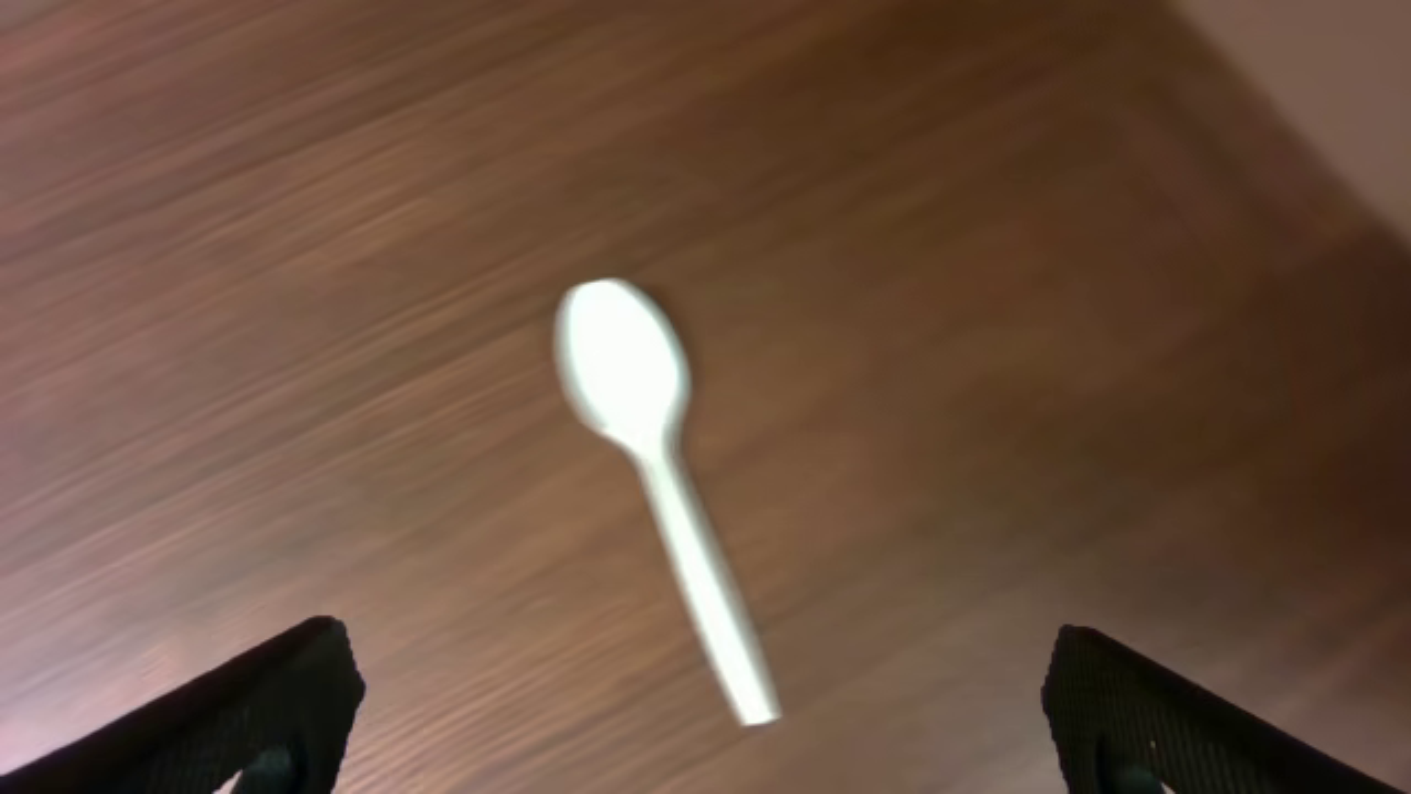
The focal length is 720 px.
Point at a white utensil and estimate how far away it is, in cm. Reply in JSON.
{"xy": [625, 376], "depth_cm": 26.3}
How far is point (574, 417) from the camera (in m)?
0.273
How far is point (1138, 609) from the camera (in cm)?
25.3
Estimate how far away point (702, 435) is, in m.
0.271
